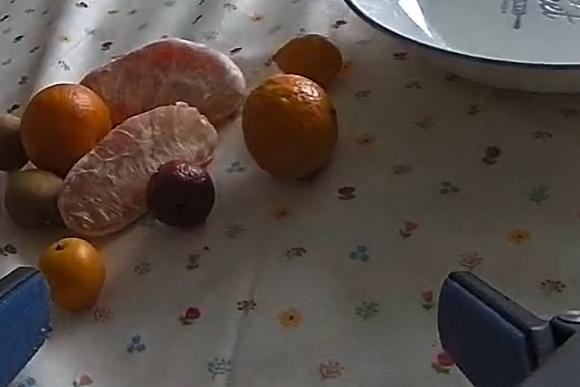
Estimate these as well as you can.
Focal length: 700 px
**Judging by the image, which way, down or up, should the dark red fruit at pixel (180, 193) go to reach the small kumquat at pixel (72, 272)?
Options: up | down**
down

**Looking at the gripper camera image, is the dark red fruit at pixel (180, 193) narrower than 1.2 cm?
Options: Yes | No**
No

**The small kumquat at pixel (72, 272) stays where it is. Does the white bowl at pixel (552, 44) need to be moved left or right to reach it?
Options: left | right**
left

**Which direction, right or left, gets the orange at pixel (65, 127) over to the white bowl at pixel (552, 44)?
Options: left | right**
right

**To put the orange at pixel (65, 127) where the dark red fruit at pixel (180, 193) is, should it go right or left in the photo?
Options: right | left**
right

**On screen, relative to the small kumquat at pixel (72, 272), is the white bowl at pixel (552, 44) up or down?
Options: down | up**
up

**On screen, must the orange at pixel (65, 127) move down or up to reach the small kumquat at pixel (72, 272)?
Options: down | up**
down

